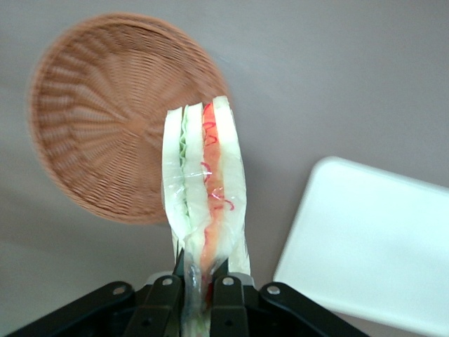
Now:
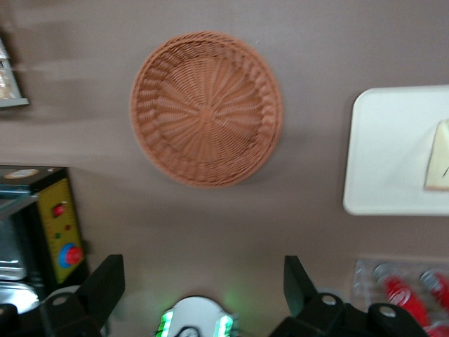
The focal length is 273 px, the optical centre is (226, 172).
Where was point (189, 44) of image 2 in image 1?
[139, 30]
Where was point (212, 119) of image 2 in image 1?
[143, 133]
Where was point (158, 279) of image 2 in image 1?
[12, 320]
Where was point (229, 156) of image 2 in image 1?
[151, 186]
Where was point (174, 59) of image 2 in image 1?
[114, 42]
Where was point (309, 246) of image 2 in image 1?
hidden
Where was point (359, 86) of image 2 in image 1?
[325, 148]
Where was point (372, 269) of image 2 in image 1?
out of view
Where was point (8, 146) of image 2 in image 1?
out of view
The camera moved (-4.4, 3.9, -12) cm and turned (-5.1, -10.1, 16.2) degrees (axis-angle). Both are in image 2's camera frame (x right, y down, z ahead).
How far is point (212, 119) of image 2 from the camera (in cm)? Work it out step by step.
In image 1: (143, 133)
Lens distortion: small
With the camera's turn undone = (143, 133) rotated by (5.1, 10.1, -16.2) degrees = (181, 128)
Shift in x = 181 - 212 = -31 px
Pixels from centre = 181 - 226 = -45 px
Depth = (focal length × move right - pixels from centre × move ahead) / shift = (273 × (-4.4) - (-45) × (-12)) / (-31) = (-1201.2 - 540) / (-31) = -1741.2 / (-31) = 56.2 cm
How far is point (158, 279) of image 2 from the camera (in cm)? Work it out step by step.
In image 1: (12, 320)
Lens distortion: small
With the camera's turn undone = (12, 320) rotated by (5.1, 10.1, -16.2) degrees = (126, 317)
Shift in y = 317 - 279 = 38 px
Pixels from centre = 317 - 172 = 145 px
Depth = (focal length × move down - pixels from centre × move ahead) / shift = (273 × 3.9 - 145 × (-12)) / 38 = (1064.7 - (-1740)) / 38 = 2804.7 / 38 = 73.8 cm
